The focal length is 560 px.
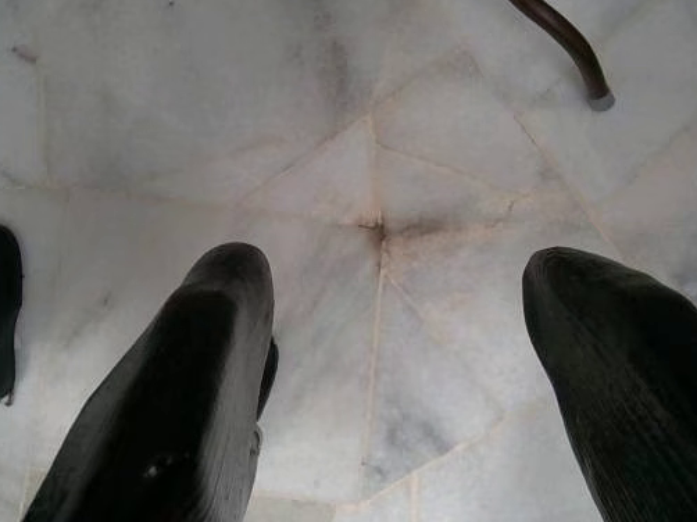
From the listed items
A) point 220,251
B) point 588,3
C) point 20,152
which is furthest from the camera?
point 588,3

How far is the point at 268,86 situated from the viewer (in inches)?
25.75

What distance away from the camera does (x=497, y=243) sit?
26.65 inches

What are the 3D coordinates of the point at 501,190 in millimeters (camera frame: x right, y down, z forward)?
(185, -85, 680)

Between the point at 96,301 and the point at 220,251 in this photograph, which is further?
the point at 96,301

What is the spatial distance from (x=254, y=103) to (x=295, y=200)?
0.416ft

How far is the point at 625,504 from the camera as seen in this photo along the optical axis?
0.236 feet

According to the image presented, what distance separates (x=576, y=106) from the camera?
27.35 inches

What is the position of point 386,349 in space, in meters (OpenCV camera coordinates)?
(0.044, 0.102, 0.658)

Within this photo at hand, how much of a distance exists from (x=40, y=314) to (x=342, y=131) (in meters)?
0.410

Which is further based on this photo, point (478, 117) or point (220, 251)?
point (478, 117)

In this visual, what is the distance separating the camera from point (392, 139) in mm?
667

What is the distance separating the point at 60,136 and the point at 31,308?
0.203 meters

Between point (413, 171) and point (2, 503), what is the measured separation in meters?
0.605

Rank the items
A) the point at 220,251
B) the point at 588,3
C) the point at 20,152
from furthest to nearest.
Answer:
the point at 588,3 > the point at 20,152 > the point at 220,251

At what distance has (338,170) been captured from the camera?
0.659 meters

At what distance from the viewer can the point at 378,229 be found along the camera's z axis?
0.661 m

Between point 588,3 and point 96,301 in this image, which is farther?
point 588,3

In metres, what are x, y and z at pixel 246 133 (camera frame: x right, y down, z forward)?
(-0.121, -0.151, 0.650)

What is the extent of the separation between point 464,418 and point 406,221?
0.238 metres

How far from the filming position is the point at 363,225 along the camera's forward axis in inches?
25.97

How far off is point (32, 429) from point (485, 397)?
20.51 inches

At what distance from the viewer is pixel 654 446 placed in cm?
6.5
